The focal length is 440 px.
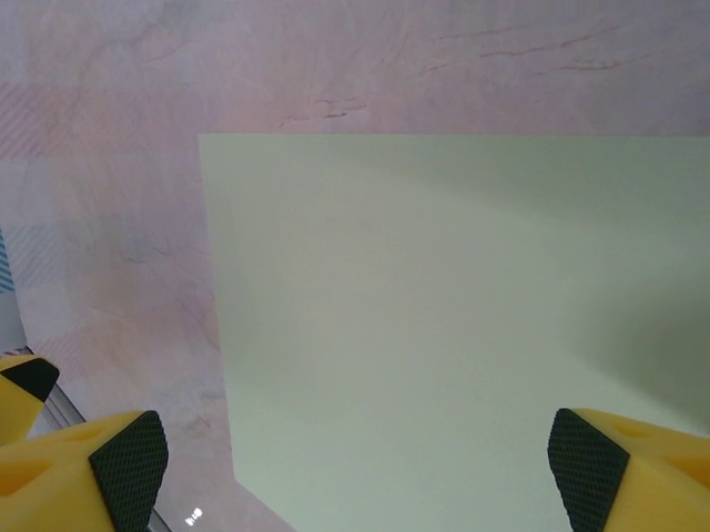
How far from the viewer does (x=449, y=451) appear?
14.0 cm

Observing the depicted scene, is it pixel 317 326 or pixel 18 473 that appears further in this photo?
pixel 317 326

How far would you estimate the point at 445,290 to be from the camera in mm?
127

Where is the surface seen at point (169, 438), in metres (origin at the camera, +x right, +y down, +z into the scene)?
(-0.127, 0.120, 0.303)

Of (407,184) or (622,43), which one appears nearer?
(622,43)

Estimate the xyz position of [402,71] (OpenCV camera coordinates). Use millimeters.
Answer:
(14, -54, 119)

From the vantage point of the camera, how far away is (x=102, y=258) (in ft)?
1.000

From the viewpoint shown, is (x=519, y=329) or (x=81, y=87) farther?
(x=81, y=87)

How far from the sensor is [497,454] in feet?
0.421

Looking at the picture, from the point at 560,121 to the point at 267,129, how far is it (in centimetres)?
10.2

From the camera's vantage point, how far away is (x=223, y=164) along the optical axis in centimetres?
18.4

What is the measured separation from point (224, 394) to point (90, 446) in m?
0.165

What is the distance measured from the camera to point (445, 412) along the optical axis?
137 millimetres

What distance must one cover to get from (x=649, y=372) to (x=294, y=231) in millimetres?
117

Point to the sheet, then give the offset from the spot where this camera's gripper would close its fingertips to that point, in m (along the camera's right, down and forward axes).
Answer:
[444,310], offset (0.026, -0.022, 0.036)

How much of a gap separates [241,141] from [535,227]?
0.385ft

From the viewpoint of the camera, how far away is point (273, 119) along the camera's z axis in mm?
157

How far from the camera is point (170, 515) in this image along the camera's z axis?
0.342 m
